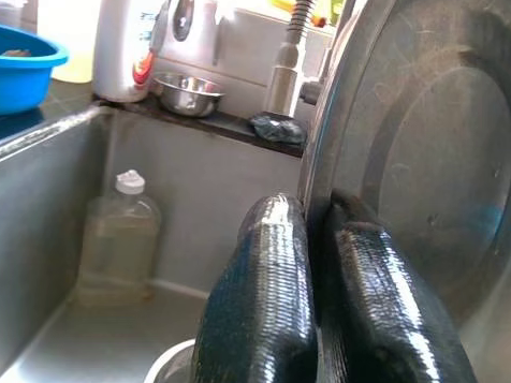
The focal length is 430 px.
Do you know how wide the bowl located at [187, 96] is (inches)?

approx. 3.0 in

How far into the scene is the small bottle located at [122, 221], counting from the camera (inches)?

approx. 18.6 in

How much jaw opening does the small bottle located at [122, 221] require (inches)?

approx. 3.0 in

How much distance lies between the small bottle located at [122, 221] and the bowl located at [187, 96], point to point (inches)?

approx. 6.2 in

